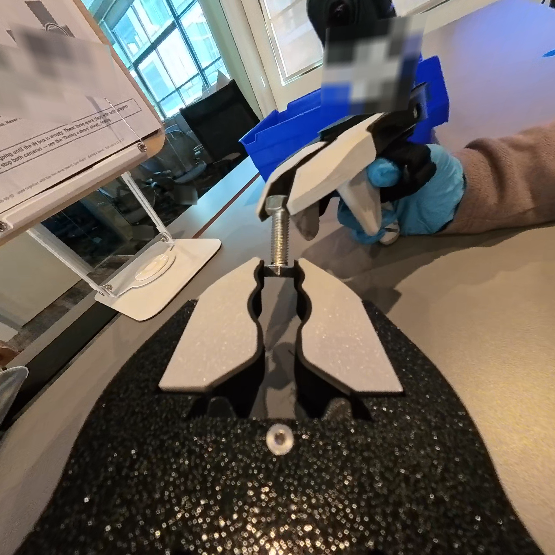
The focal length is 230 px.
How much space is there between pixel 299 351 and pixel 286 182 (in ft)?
0.347

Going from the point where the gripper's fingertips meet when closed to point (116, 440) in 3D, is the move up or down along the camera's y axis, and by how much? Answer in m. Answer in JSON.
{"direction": "down", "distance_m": 0.046}

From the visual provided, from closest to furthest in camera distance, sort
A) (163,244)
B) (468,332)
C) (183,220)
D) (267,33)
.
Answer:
(468,332), (163,244), (183,220), (267,33)

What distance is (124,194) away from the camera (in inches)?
113.55

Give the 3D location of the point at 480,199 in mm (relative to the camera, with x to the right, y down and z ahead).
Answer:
(155, -59, 178)

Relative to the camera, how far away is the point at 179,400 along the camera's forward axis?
6.1 centimetres

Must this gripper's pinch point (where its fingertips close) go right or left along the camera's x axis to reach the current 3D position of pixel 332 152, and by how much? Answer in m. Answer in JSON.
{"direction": "right", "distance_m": 0.027}

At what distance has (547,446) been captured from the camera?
0.331ft

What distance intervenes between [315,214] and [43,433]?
330 mm

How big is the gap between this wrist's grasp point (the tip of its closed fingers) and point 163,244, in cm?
40.0

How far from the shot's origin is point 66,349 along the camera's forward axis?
0.328 m

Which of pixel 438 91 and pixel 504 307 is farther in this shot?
pixel 438 91

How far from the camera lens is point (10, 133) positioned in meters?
0.251

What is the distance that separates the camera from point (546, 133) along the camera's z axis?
0.543 feet

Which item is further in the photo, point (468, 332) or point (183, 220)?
point (183, 220)

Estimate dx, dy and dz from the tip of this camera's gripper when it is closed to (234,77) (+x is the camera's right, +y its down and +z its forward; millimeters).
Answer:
(-664, -3110, 3479)

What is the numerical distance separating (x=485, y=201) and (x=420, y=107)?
0.318 ft

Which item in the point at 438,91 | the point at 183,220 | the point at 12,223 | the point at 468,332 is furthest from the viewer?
the point at 183,220

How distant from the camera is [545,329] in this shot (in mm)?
131

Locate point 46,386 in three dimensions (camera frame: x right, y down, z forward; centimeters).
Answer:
(-28.3, 13.3, 28.6)

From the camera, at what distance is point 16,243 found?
2615 mm

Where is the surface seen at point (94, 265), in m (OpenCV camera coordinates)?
(-2.533, -0.162, 3.226)

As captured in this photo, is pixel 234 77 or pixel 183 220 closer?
pixel 183 220

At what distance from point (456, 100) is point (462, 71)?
20.4 cm

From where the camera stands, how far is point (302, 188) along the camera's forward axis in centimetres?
11.5

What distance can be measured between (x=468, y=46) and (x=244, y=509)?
1.114m

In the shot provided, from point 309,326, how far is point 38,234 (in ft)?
1.230
